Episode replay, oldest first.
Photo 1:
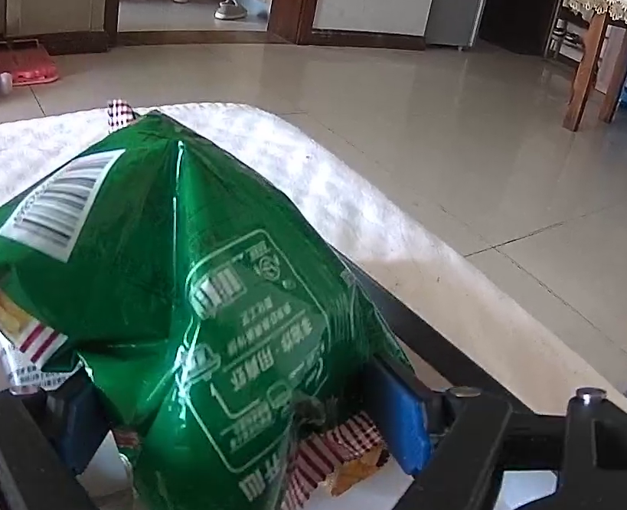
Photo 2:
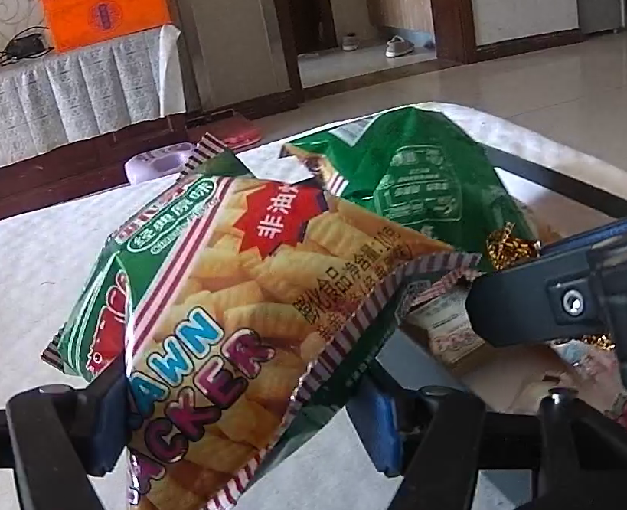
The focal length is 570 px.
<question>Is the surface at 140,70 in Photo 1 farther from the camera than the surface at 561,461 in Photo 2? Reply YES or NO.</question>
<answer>YES</answer>
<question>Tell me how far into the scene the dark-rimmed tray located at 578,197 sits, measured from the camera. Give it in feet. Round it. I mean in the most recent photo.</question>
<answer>1 foot</answer>
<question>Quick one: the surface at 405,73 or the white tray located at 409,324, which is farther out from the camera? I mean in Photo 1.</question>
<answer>The surface at 405,73</answer>
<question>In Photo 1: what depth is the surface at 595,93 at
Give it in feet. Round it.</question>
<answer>11 feet</answer>
